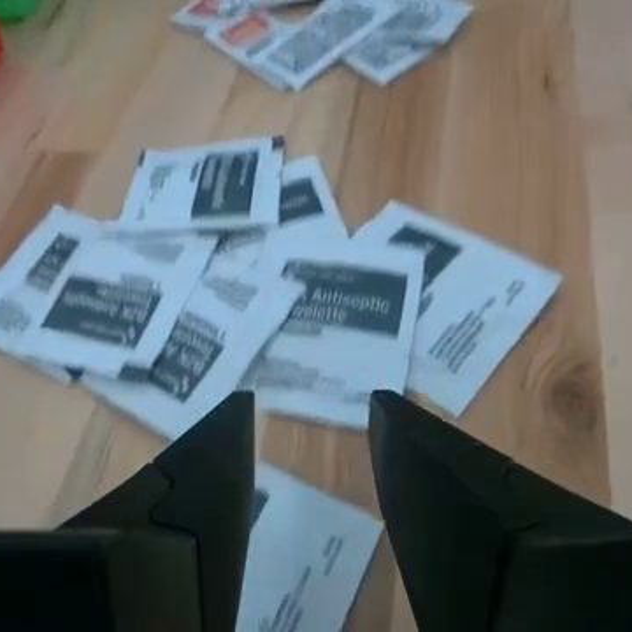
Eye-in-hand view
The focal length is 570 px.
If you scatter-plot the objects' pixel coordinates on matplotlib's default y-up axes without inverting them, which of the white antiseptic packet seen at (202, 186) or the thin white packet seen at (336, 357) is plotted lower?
The white antiseptic packet.
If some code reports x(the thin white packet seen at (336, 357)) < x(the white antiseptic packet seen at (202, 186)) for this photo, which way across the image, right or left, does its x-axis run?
Left.
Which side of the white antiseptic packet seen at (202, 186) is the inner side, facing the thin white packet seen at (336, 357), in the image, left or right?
Right.
